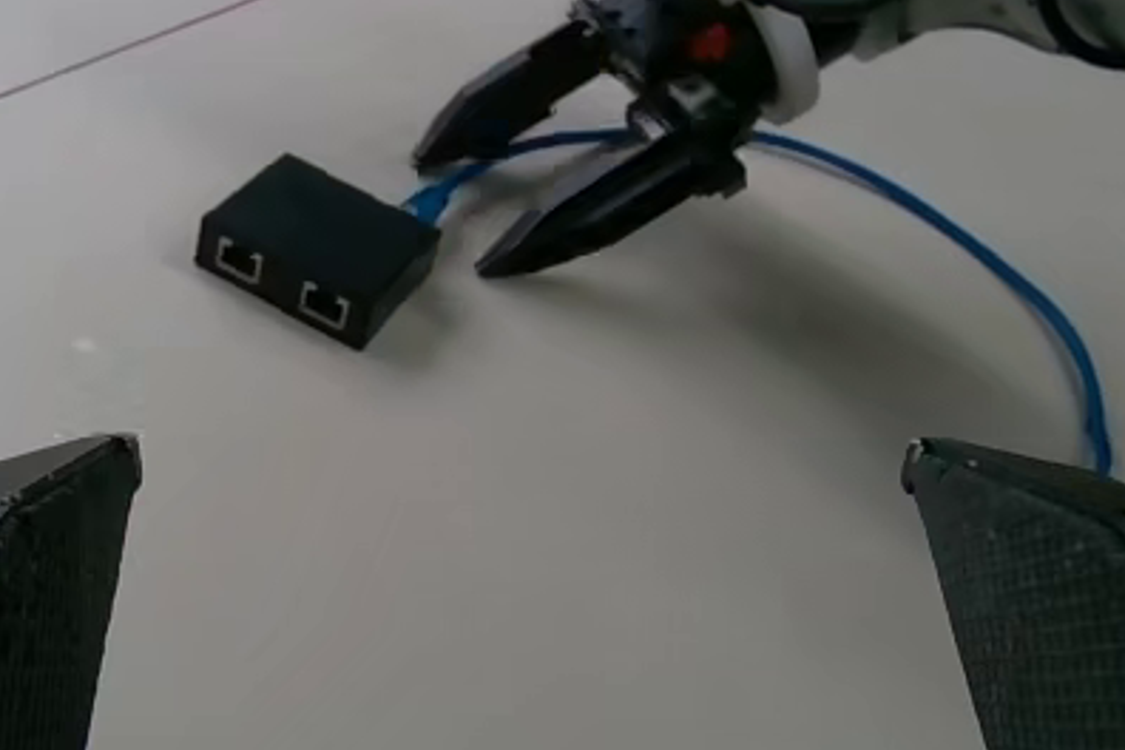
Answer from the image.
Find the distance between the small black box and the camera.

0.313 m

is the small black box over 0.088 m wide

no

